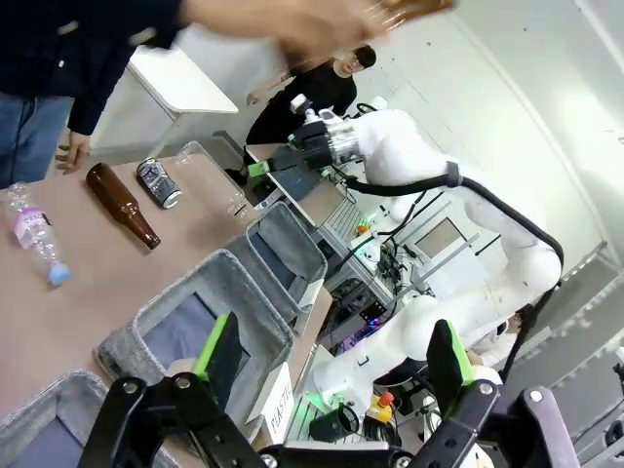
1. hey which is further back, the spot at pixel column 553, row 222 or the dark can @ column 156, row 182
The spot at pixel column 553, row 222 is further away.
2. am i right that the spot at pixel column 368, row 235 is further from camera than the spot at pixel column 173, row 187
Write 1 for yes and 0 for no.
1
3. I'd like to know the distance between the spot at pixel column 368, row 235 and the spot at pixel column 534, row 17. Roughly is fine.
They're about 2.1 meters apart.
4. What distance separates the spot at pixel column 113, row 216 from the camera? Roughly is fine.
Close to 0.6 meters.
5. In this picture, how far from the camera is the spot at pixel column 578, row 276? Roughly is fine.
The depth is 2.8 meters.
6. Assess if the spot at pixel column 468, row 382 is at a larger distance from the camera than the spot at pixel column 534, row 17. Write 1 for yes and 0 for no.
0
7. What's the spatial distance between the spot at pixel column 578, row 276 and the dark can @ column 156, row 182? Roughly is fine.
It comes to 3.7 meters.
